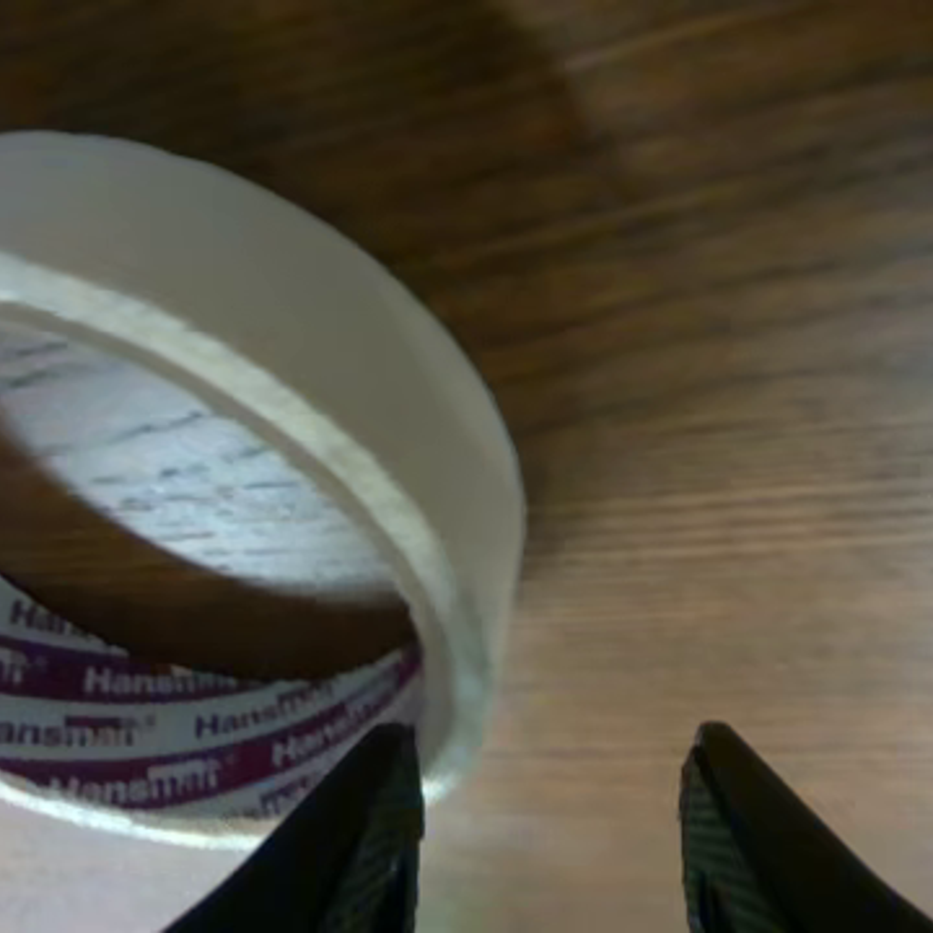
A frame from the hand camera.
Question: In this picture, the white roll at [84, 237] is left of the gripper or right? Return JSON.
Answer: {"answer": "left"}

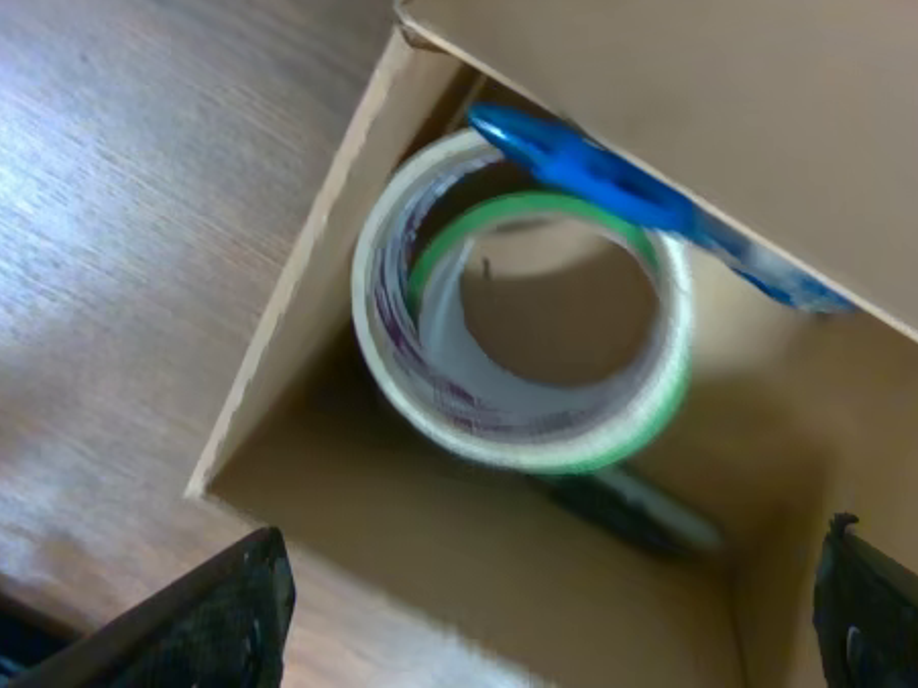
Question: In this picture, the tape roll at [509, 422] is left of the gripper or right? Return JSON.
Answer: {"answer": "left"}

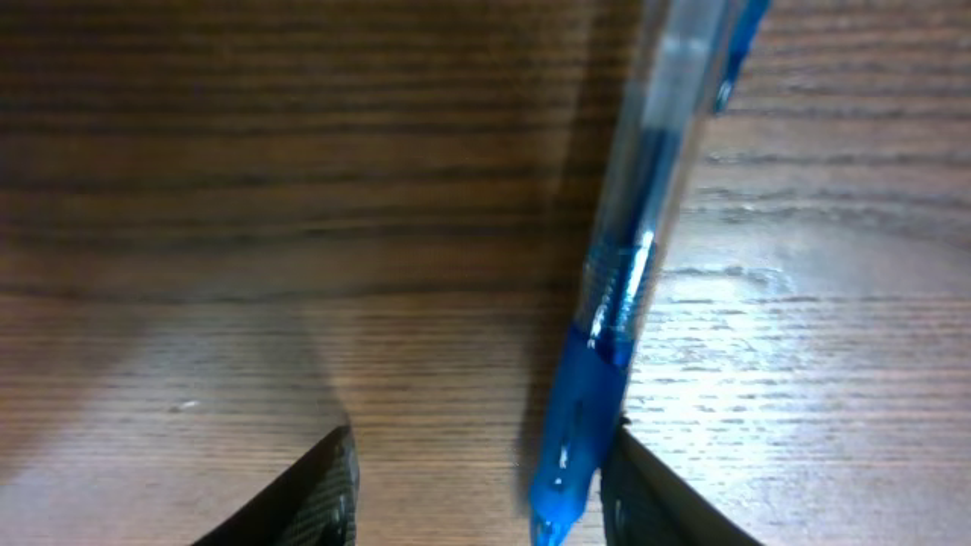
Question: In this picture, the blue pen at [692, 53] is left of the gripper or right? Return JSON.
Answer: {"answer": "right"}

